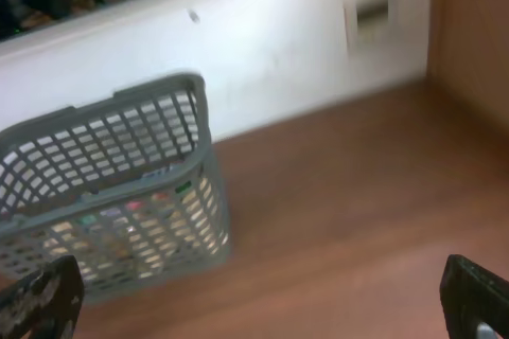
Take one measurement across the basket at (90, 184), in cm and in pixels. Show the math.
True size ≈ 36.7 cm
Edge pixels: (49, 113), (105, 298)
Apparent size = √((105 − 49)² + (298 − 113)²) = 193 px
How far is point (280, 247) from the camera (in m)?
0.65
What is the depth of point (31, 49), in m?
0.71
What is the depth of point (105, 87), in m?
0.80
